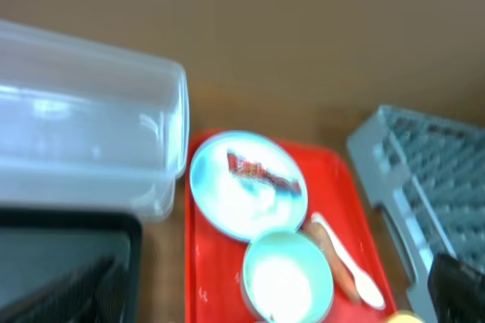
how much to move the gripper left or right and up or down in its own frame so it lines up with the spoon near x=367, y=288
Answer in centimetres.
12.9 right and 29.8 down

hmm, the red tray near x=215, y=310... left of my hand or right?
left

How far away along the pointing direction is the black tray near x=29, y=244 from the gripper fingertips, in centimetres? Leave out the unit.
17.9

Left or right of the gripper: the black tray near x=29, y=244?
left

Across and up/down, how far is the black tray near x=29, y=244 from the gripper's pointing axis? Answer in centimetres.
25.7 left and 15.2 down

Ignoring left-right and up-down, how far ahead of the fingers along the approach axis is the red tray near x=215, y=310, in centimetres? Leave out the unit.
17.6

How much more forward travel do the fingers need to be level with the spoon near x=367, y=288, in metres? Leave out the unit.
0.253

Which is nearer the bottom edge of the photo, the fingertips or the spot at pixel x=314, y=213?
the fingertips

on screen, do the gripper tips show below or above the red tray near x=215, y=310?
above

